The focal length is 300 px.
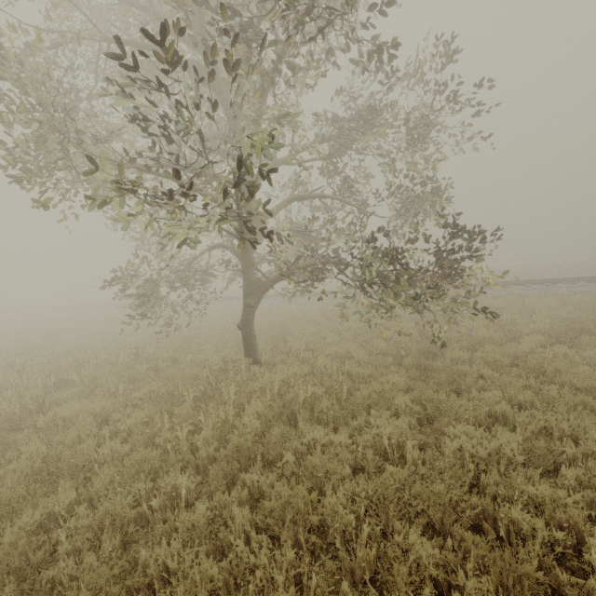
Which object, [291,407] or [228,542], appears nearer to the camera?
[228,542]

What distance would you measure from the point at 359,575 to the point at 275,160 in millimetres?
9147

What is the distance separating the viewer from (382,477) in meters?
3.67

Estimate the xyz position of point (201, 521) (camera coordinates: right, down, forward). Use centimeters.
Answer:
(-112, 260, 346)

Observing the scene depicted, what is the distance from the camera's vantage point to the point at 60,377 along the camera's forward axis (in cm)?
913

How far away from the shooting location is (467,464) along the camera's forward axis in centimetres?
430

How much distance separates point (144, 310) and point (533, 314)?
15478 mm

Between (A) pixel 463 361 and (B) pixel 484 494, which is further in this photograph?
(A) pixel 463 361

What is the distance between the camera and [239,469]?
198 inches

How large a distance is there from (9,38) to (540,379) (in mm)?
11822

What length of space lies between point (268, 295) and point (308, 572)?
78.5ft

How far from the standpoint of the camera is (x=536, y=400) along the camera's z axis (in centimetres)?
536

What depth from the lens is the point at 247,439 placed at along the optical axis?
16.3ft

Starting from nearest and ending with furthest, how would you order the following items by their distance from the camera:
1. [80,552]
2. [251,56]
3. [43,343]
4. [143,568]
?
[143,568], [80,552], [251,56], [43,343]

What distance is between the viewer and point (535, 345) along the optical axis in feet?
27.5

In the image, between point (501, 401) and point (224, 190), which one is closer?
point (224, 190)

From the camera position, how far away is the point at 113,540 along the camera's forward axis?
334cm

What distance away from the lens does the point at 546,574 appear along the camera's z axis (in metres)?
2.96

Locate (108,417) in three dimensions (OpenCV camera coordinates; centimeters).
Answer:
(-436, 275, 686)

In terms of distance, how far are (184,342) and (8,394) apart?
18.6 ft

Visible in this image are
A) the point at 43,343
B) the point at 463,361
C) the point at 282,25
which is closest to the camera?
the point at 282,25

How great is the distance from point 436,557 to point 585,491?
93.2 inches
